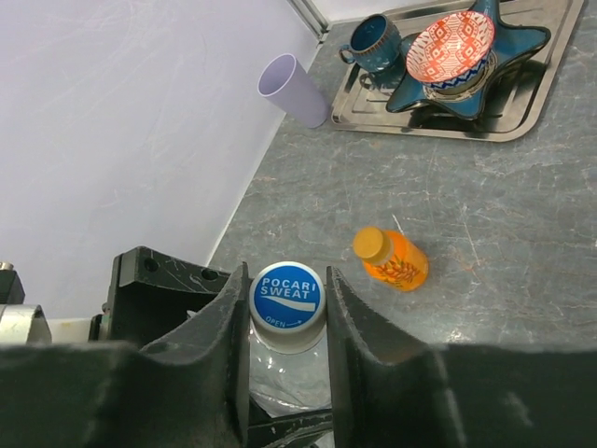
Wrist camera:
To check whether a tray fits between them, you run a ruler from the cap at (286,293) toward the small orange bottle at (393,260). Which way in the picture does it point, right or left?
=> right
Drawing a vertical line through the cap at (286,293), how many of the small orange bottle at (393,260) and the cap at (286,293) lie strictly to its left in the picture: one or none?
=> none
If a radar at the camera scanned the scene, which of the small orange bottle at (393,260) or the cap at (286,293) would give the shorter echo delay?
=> the cap
